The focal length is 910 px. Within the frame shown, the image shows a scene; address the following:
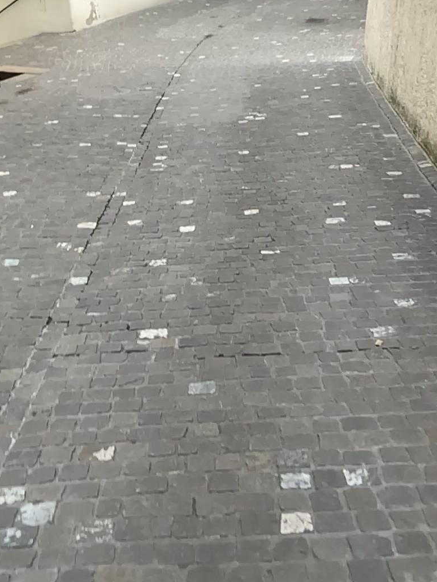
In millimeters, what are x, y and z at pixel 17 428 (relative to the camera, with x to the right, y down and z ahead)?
(-701, 473, 3192)

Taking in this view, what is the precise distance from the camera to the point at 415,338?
372 cm

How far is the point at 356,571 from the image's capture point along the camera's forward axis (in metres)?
2.36

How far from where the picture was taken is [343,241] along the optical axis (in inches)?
194

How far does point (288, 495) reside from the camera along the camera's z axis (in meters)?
2.70

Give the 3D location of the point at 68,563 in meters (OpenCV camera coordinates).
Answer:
(-0.40, 0.71, 2.46)

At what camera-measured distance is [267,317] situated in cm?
402

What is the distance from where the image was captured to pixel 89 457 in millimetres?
2970

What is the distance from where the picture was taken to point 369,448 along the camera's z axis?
2.91 metres

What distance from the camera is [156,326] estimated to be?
4.00 m

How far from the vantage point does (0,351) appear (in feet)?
12.5

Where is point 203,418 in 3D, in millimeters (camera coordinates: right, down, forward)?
(-52, 436, 3170)
